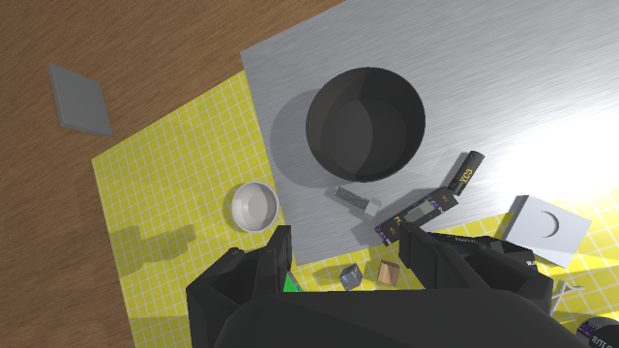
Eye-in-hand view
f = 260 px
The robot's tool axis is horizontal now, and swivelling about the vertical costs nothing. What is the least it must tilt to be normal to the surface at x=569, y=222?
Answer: About 90 deg.
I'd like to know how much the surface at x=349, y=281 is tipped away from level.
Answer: About 0 deg.
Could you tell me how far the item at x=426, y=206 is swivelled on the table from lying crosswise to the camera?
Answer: About 33 deg.
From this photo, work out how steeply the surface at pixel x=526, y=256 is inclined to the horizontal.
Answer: About 2 deg.
